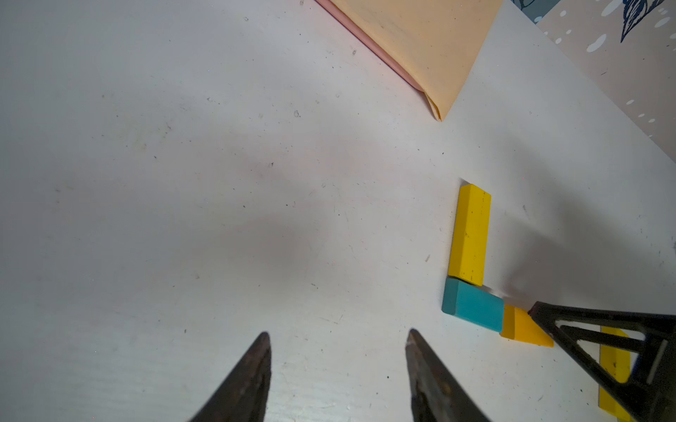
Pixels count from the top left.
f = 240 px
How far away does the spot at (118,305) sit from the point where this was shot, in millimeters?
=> 135
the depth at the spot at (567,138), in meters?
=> 0.361
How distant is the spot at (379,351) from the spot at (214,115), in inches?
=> 8.3
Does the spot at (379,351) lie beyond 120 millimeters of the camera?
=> Yes
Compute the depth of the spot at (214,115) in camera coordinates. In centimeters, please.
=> 17.3
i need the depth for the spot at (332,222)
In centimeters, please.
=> 19.2
